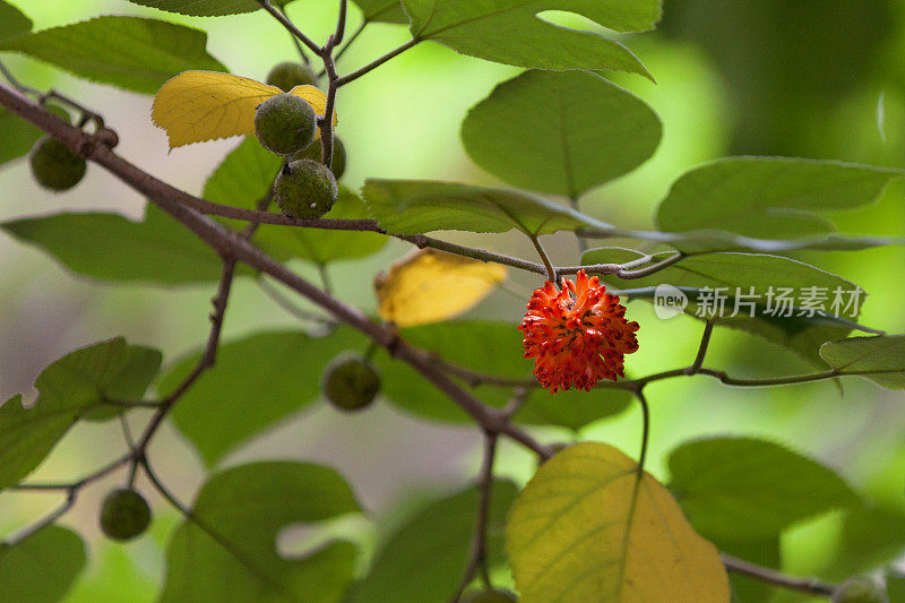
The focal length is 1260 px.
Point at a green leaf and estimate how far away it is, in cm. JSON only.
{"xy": [763, 295], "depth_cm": 34.9}
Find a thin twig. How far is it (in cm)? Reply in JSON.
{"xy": [201, 363], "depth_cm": 40.8}
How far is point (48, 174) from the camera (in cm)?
40.2
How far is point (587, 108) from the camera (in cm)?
41.4
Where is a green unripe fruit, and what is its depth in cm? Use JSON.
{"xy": [285, 123], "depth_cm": 31.8}
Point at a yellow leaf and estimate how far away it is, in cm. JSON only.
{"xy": [608, 535], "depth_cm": 37.6}
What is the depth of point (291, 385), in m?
0.51
